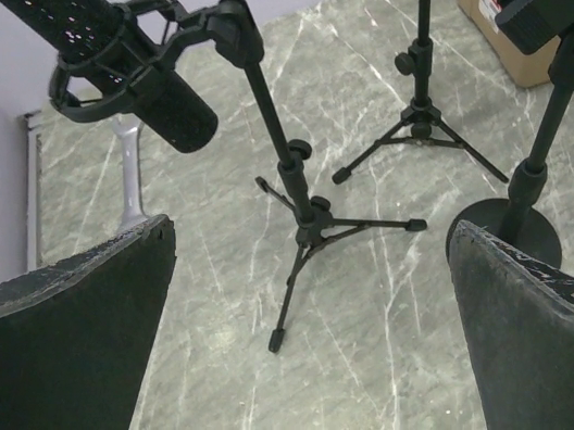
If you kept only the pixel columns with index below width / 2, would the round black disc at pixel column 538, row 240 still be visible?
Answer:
no
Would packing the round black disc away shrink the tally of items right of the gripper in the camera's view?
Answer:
yes
